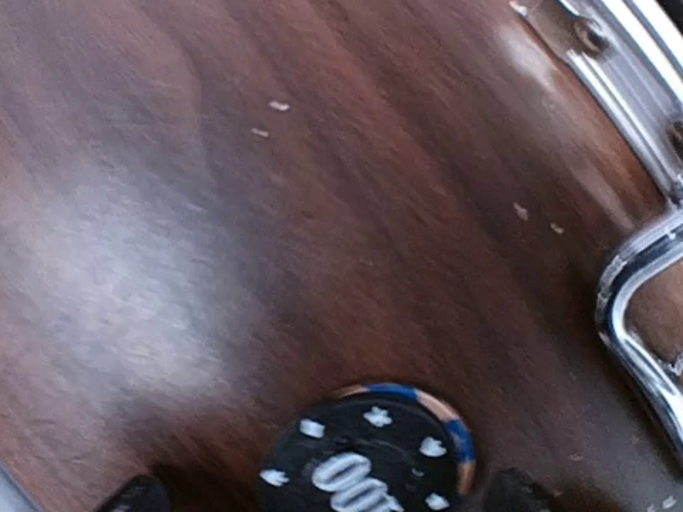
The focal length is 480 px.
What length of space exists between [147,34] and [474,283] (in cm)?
8.8

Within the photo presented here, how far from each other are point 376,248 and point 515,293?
32mm

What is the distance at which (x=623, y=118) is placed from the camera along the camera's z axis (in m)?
0.096

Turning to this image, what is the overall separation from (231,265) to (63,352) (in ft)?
0.139

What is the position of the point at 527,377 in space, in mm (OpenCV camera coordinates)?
(42, 27, 101)

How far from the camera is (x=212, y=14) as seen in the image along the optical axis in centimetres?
9.2

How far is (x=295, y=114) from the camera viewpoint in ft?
0.309

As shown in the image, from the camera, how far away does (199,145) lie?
0.093 m

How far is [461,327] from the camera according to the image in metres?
0.099

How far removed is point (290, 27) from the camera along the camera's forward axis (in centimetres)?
9.4

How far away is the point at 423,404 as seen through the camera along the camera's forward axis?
8.8 centimetres

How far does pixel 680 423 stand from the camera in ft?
0.316

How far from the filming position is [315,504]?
0.278ft

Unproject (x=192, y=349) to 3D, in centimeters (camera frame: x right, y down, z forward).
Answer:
(-3.0, 1.9, 9.4)

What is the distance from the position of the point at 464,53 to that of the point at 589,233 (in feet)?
0.163

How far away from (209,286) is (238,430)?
0.101ft

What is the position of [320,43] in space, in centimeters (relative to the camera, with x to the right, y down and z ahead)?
(-0.4, -4.4, 9.4)

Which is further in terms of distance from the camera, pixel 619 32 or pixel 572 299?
pixel 572 299

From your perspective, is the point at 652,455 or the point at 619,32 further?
the point at 652,455

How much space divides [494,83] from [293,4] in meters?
0.047
